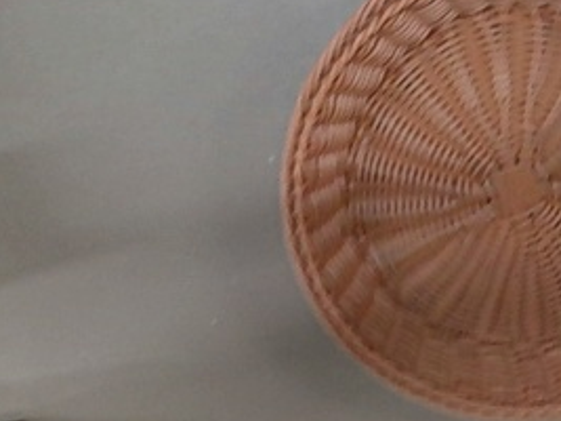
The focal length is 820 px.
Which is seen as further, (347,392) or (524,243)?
(347,392)

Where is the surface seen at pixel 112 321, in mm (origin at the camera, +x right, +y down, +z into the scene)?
(-120, 81, 601)

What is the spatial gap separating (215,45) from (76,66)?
9.4 centimetres

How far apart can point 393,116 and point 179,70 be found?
0.467 ft

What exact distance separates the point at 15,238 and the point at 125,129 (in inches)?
4.56

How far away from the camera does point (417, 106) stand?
51.7cm

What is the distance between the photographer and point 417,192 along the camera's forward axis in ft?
1.735

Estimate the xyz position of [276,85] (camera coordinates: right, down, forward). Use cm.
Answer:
(-0.1, -7.9, 54.2)

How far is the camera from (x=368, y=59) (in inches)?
19.34

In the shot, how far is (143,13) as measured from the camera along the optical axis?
1.797ft

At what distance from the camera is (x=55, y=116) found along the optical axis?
573 millimetres

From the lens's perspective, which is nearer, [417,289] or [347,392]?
[417,289]

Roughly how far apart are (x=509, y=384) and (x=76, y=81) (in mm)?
348

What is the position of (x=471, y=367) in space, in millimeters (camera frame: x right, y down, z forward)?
(128, 105, 530)

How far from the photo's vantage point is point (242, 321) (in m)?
0.584

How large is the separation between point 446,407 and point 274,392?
5.42 inches

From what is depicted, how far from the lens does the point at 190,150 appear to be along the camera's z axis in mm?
562

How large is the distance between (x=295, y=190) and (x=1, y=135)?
21.7 cm

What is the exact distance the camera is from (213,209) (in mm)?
569

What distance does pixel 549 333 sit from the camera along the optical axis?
0.533 m
